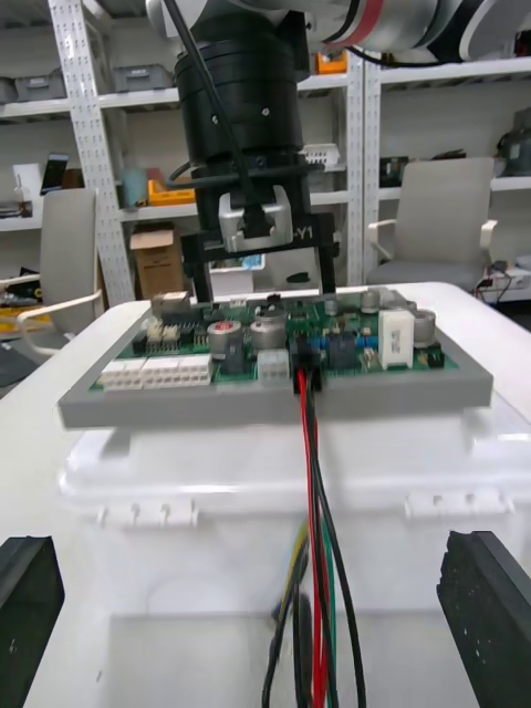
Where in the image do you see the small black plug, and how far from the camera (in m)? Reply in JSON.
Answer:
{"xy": [302, 367], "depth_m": 0.188}

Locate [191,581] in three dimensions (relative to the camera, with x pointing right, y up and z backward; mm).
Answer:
(-40, -131, -246)

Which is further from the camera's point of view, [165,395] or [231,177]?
[231,177]

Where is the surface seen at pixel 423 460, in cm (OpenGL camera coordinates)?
(7.6, -5.1, -20.3)

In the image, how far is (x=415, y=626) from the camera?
231 mm

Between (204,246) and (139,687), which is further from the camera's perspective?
(204,246)

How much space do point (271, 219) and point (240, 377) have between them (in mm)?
93

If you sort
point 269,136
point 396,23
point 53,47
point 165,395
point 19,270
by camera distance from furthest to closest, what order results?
point 19,270 > point 53,47 > point 396,23 > point 269,136 > point 165,395

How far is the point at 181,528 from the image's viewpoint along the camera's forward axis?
0.227m

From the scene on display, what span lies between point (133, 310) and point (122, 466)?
28.51 inches

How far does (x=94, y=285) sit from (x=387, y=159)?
1.691 m

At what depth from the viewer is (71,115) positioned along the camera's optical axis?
212.4 cm

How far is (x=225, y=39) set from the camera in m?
0.277

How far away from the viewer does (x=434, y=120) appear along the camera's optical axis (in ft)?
7.976

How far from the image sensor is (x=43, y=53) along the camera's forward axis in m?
2.240

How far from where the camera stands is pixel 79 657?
23.0 cm

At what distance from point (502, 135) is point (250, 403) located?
2.949 metres

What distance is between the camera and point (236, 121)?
0.942 ft
